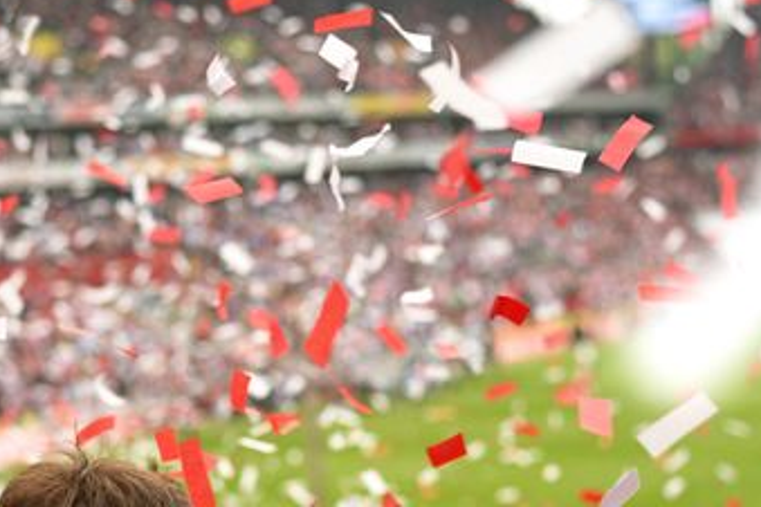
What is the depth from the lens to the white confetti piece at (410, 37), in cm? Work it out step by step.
Edges: (379, 15), (432, 43)
True size across the line of sight: about 19.3 cm
Size in the image = sqrt((432 - 379)^2 + (43 - 15)^2) = 60 px
Focal length: about 1470 px
Depth = focal length * true size / size in the image = 1470 * 19.3 / 60 = 472.9 cm
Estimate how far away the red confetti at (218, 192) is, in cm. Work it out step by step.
Edges: (189, 196), (240, 184)
True size across the line of sight: about 17.1 cm
Size in the image = sqrt((240 - 189)^2 + (196 - 184)^2) = 52 px
Depth = focal length * true size / size in the image = 1470 * 17.1 / 52 = 483.4 cm
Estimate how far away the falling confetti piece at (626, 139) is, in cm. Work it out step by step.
Edges: (642, 118), (606, 166)
True size across the line of sight: about 17.9 cm
Size in the image = sqrt((642 - 606)^2 + (166 - 118)^2) = 60 px
Depth = focal length * true size / size in the image = 1470 * 17.9 / 60 = 438.5 cm
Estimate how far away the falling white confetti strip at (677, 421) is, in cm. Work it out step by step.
Edges: (643, 448), (711, 398)
True size across the line of sight: about 22.6 cm
Size in the image = sqrt((711 - 643)^2 + (448 - 398)^2) = 84 px
Depth = focal length * true size / size in the image = 1470 * 22.6 / 84 = 395.5 cm
